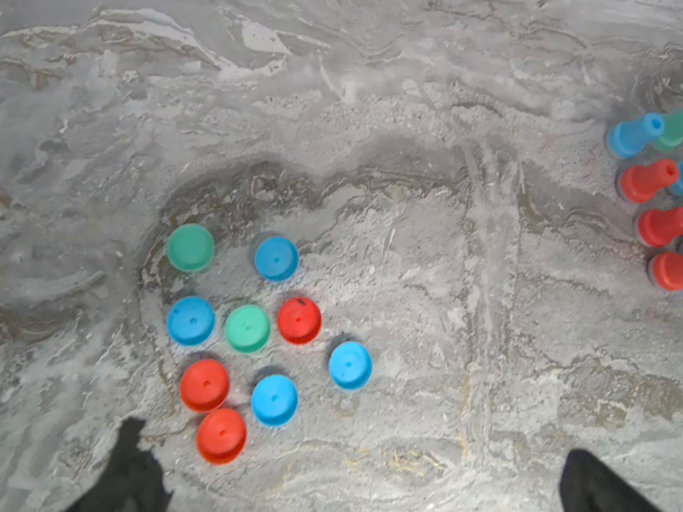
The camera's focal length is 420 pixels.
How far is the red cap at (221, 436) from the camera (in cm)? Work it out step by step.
True span ≈ 2.7 cm
Opposite edges: (197, 445), (246, 428)
Span in pixels = √((246 − 197)² + (445 − 428)²) = 52 px
Distance = focal length × true span / span in pixels = 420 × 2.7 / 52 = 21.8 cm
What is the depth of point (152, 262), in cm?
24.7
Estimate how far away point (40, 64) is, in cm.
25.9
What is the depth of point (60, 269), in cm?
23.7
